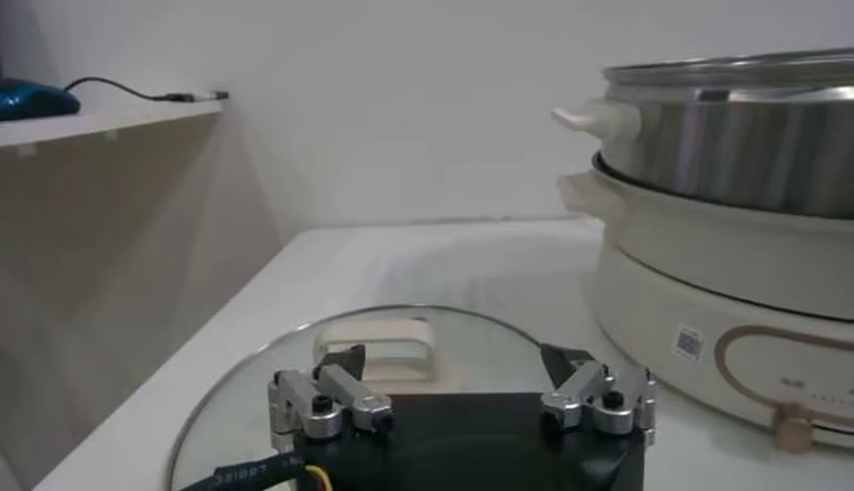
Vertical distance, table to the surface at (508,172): 7.6 cm
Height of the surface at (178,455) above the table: 0.0 cm
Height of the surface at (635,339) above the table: 3.3 cm
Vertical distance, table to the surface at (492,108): 17.0 cm
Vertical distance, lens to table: 22.7 cm
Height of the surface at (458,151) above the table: 11.1 cm
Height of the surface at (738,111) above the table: 19.4 cm
